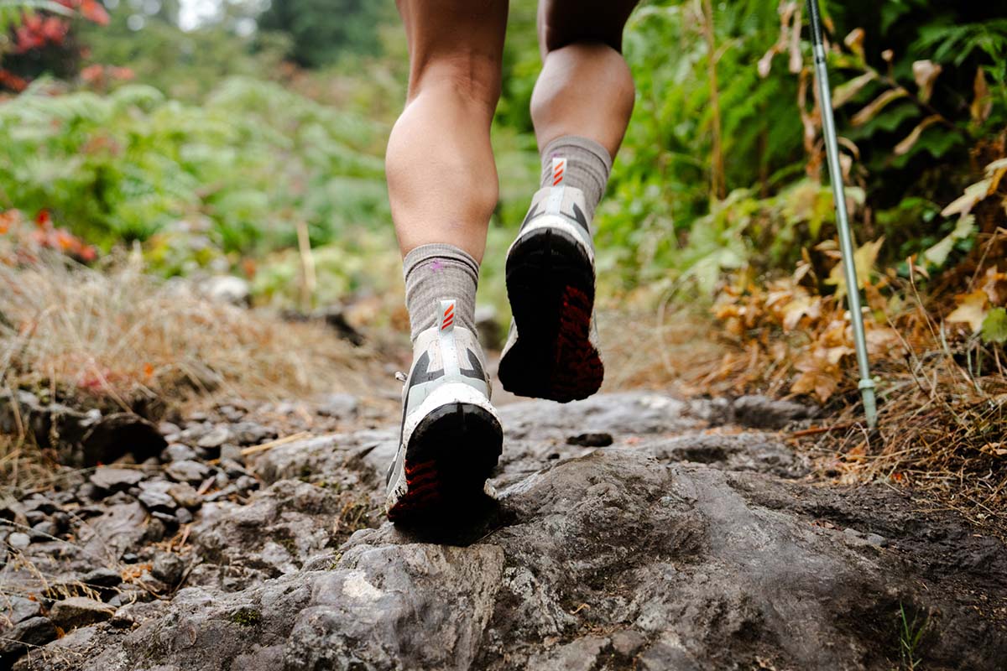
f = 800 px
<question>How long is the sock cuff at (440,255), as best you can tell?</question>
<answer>From one end to the other, the sock cuff at (440,255) is roughly 0.068 metres.</answer>
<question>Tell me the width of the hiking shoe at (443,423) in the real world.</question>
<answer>The true width of the hiking shoe at (443,423) is 0.081 metres.</answer>
